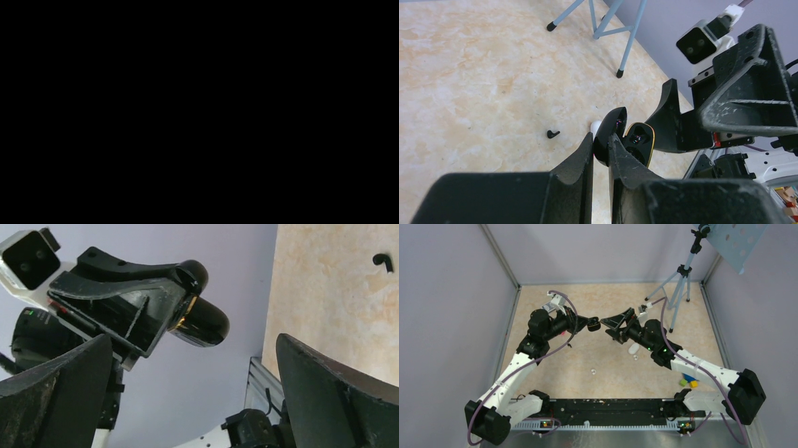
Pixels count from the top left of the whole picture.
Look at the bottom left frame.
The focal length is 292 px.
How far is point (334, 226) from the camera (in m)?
0.486
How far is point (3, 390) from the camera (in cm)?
7.6
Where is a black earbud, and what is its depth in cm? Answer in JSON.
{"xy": [378, 259], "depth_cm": 37.7}
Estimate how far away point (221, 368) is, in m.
0.789
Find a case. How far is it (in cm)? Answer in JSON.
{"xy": [202, 321], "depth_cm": 16.5}
